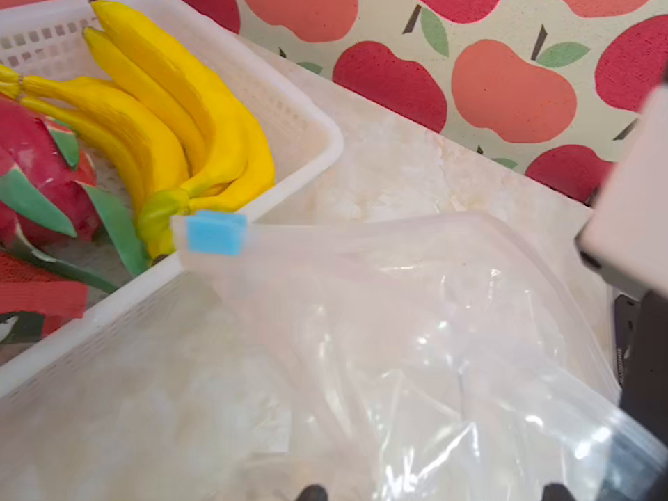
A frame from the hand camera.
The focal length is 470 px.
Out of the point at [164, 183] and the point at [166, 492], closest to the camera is the point at [166, 492].
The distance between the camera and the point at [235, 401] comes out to 400 millimeters.
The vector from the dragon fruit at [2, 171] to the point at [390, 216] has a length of 335 millimeters.
